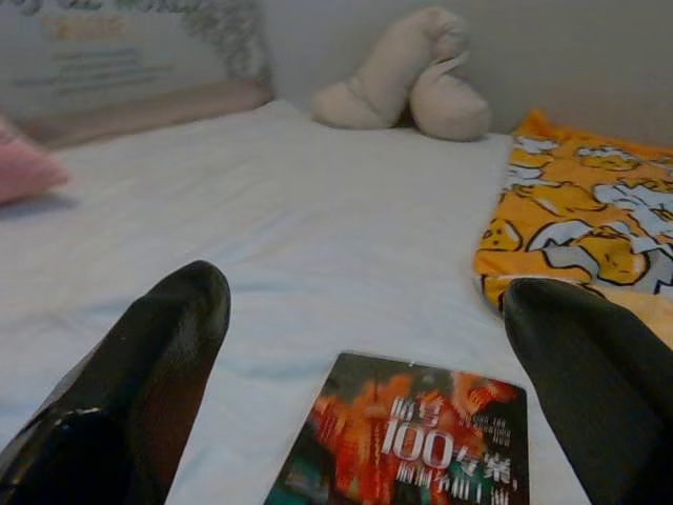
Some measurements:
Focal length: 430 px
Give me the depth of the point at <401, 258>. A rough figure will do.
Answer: 0.51 m
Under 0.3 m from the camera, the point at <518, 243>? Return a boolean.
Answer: false
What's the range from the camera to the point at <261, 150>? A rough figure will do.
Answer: 0.87 m
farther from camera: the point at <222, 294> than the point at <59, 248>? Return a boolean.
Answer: false
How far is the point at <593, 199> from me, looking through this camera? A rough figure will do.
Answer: 0.71 m
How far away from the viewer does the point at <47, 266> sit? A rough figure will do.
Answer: 0.45 m
